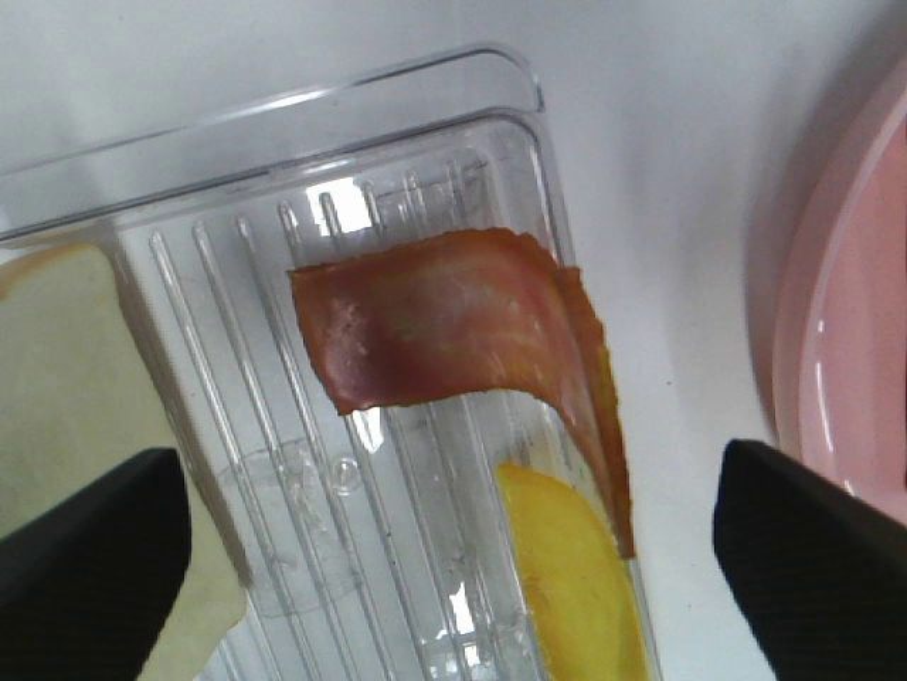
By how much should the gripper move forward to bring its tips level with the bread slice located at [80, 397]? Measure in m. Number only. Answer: 0.033
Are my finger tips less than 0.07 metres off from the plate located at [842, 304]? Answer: no
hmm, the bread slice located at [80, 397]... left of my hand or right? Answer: left
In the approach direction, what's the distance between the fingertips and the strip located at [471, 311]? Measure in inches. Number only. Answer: 2.3
